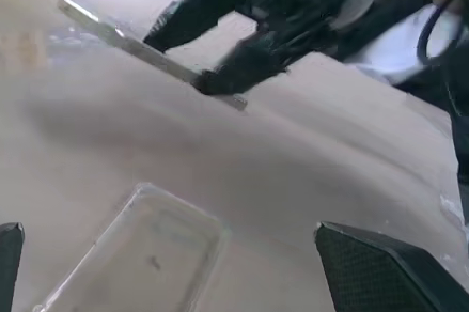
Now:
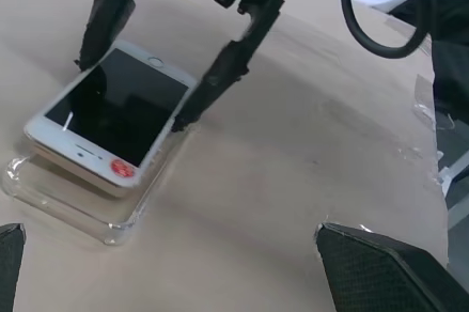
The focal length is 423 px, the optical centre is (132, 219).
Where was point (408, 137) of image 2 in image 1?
[439, 243]
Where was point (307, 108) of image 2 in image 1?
[334, 215]
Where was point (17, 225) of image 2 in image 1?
on the gripper
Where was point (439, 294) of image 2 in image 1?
on the gripper
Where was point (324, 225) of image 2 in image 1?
on the gripper
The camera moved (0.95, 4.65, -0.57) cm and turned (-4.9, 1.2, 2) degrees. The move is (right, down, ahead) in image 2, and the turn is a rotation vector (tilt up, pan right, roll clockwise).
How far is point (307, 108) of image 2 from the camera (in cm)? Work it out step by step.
Same point in image 1: (334, 215)
Lens distortion: small
Without the rotation = (334, 215) rotated by (4.9, -1.2, -2) degrees = (323, 172)
Shift in y = 172 - 108 = 64 px
Pixels from centre = 172 - 219 = -47 px
Depth = (focal length · move down - pixels from centre · move ahead) / shift = (423 · 4.65 - (-47) · (-0.57)) / 64 = (1966.95 - 26.79) / 64 = 1940.16 / 64 = 30.3 cm
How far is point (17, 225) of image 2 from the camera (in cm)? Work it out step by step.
Same point in image 1: it moves with the camera, so can't triangulate
Depth ≈ 9.9 cm
